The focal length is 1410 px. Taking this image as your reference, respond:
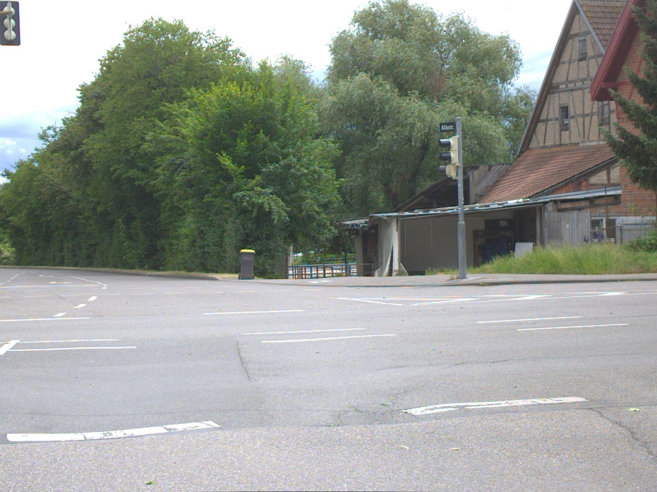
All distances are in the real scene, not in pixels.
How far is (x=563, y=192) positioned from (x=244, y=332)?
36.8 metres

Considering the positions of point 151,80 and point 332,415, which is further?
point 151,80

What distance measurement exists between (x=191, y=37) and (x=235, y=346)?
56.8 meters

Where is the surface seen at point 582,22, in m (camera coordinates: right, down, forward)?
(10.58, -9.28, 58.92)

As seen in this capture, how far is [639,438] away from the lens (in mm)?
9276

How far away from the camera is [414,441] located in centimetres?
921

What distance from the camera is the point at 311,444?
29.9 ft

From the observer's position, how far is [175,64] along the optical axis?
72.7 meters

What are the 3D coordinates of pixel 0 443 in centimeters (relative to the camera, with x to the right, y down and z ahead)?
(-220, 132, 942)

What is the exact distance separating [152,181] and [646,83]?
3905 centimetres

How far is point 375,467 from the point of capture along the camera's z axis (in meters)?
8.32

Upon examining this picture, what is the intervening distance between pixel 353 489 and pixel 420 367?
5.71m

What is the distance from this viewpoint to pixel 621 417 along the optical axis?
10.2 m

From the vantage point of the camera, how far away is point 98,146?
71.4 metres

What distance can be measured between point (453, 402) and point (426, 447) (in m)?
2.07

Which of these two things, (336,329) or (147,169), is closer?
(336,329)

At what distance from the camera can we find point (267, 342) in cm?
1558

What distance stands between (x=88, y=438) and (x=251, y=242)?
3832 centimetres

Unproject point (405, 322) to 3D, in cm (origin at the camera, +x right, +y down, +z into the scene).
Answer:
(99, 98, 1820)

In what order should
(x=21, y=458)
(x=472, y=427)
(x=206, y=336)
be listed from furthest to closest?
(x=206, y=336) > (x=472, y=427) > (x=21, y=458)

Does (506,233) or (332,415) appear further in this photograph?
(506,233)

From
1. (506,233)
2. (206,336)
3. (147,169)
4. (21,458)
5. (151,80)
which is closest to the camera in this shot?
(21,458)

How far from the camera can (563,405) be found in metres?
10.8
